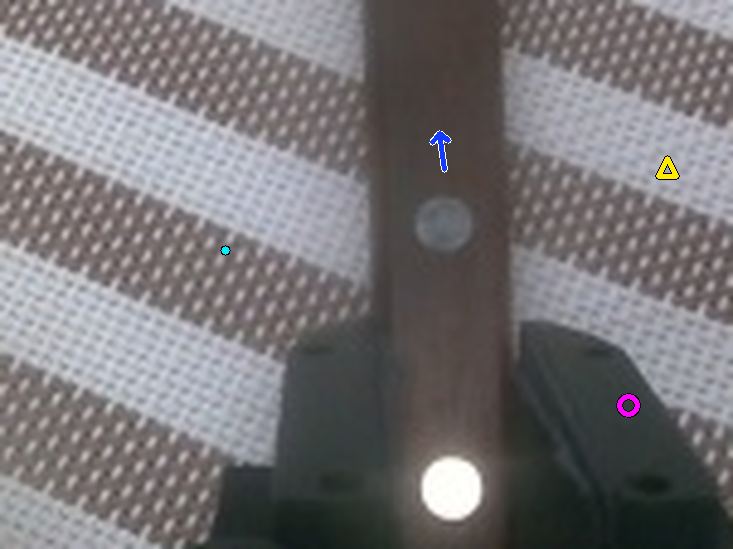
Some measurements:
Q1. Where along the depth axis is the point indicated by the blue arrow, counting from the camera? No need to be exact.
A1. 93 millimetres

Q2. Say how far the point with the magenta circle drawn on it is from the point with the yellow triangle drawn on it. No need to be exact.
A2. 47 millimetres

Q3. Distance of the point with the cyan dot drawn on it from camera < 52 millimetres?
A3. no

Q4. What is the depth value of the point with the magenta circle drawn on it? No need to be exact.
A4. 81 millimetres

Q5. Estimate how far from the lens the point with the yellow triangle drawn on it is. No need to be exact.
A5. 120 millimetres

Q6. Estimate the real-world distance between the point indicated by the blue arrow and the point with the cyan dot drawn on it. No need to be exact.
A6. 33 millimetres

